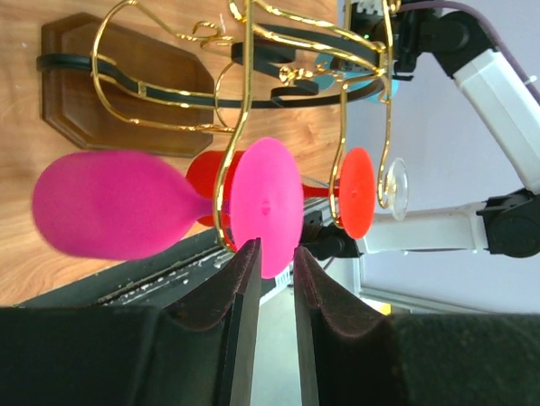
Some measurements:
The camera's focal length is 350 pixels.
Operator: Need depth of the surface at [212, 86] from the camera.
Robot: That's 0.509 m.
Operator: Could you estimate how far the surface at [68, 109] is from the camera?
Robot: 0.352 m or so.
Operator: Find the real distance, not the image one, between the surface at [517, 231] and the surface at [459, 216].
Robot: Estimated: 0.073 m.
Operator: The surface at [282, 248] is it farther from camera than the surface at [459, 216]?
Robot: Nope
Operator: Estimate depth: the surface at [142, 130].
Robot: Looks like 0.423 m.
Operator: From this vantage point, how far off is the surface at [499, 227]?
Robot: That's 0.441 m.
